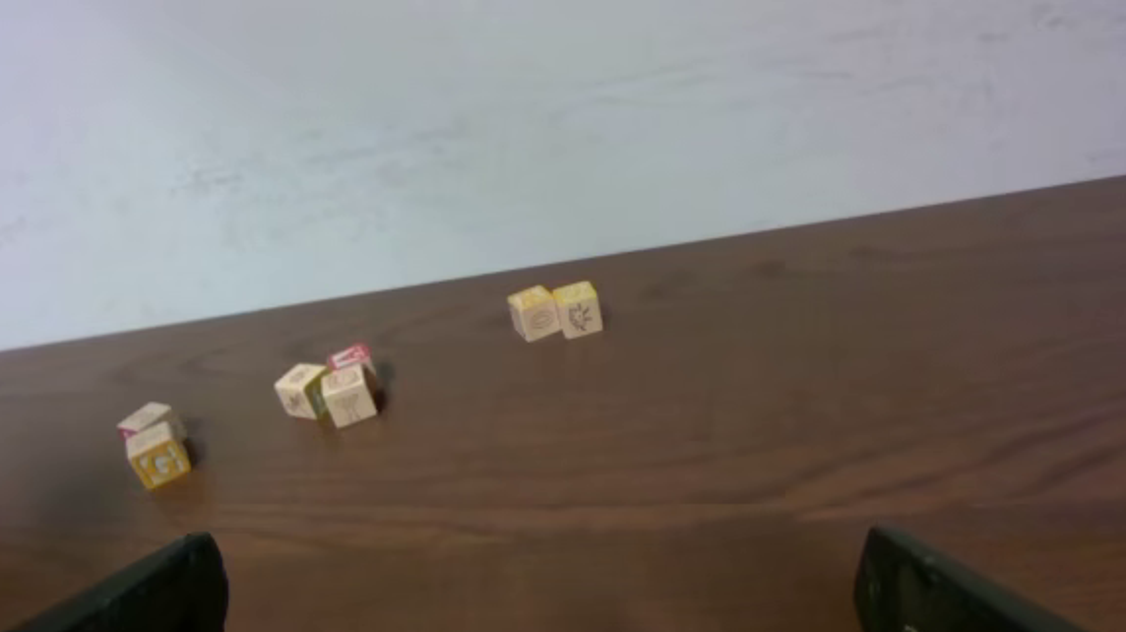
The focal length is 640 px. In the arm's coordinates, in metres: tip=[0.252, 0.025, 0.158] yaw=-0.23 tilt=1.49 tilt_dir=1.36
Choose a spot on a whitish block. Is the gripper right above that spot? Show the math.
Whitish block: at (347, 386)
Going straight down, the gripper lands: below the image
Offset right in the image: about -0.160 m
Offset up in the image: about 0.301 m
Image right, in the arm's axes = (cos(yaw), sin(yaw)) = (cos(-0.23), sin(-0.23)) = (0.974, -0.228)
Image up, in the arm's axes = (-sin(yaw), cos(yaw)) = (0.228, 0.974)
Move = offset right * image right + offset up * image up = -0.160 * (0.974, -0.228) + 0.301 * (0.228, 0.974) = (-0.087, 0.330) m
Goal = tip + move = (0.252, 0.025) + (-0.087, 0.330) = (0.165, 0.355) m
Length of the move = sqrt((-0.087)^2 + 0.330^2) = 0.341 m
Lined up (within 0.02 m)? 0.341 >= 0.02, so no
